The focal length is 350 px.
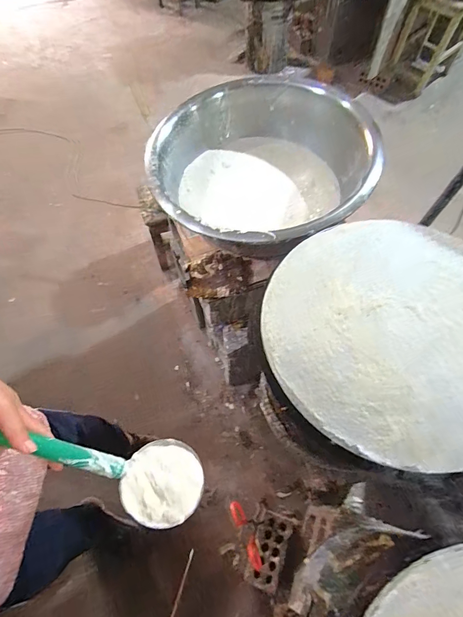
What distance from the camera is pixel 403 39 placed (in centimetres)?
206.6

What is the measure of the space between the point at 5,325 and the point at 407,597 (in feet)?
5.044

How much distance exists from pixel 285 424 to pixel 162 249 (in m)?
1.061

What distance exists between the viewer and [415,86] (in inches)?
87.05

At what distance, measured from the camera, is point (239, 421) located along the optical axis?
1.262m

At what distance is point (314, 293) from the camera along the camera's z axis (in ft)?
1.724

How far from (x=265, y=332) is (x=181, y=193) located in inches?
20.73

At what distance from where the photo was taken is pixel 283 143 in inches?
37.48

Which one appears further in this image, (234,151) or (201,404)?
(201,404)

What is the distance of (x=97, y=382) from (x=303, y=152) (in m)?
1.097

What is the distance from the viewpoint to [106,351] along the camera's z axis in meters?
1.419

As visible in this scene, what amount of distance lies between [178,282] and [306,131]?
82.8 centimetres

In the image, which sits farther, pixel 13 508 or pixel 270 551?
pixel 270 551

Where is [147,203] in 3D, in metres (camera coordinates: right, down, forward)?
(-0.318, -0.394, 1.313)

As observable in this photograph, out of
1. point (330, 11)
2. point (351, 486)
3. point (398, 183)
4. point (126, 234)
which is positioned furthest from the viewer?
point (330, 11)

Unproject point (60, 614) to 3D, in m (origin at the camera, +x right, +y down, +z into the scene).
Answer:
(-0.509, 0.911, 1.037)

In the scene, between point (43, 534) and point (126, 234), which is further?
point (126, 234)

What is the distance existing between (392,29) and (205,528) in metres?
2.655

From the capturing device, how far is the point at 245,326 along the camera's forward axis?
97.3 centimetres

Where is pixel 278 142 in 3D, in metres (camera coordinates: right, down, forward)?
(0.128, -0.456, 0.958)

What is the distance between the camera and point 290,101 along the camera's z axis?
0.888 meters

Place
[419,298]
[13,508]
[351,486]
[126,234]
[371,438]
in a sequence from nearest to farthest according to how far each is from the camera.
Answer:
[371,438], [419,298], [13,508], [351,486], [126,234]

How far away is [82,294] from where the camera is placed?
1.521 metres
